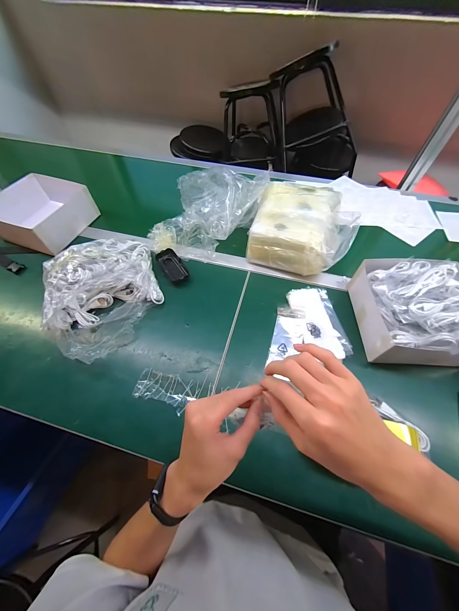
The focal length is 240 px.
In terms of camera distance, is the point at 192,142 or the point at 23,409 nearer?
the point at 23,409

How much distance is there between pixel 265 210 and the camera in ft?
1.879

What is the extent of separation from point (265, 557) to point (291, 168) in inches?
66.60

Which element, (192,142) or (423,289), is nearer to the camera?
(423,289)

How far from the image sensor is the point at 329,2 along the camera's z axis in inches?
42.74

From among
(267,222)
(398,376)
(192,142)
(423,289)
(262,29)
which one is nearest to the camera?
(423,289)

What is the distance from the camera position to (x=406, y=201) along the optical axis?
74.1 centimetres

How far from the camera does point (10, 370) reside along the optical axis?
498 mm

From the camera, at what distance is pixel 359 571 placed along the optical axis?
89.2cm

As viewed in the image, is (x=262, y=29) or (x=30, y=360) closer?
(x=30, y=360)

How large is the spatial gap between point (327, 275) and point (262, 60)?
2.355 m

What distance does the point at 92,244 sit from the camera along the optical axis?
580mm

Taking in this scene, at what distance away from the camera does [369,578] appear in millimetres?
884

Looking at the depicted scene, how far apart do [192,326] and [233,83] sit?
8.267 feet

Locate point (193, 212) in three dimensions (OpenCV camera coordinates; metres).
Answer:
(-0.091, -0.243, 0.609)

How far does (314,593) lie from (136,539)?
22.6 centimetres

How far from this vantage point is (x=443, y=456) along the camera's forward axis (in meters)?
0.403

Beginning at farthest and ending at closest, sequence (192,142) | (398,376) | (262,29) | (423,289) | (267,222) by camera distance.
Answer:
(262,29), (192,142), (267,222), (398,376), (423,289)

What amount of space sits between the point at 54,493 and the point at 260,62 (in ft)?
10.302

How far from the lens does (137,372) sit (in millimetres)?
483

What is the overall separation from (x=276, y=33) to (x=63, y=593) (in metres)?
2.885

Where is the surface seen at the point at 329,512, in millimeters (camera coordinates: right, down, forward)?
(166, 343, 396)

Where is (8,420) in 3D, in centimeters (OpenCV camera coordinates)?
(-104.7, 54.1, 114.0)
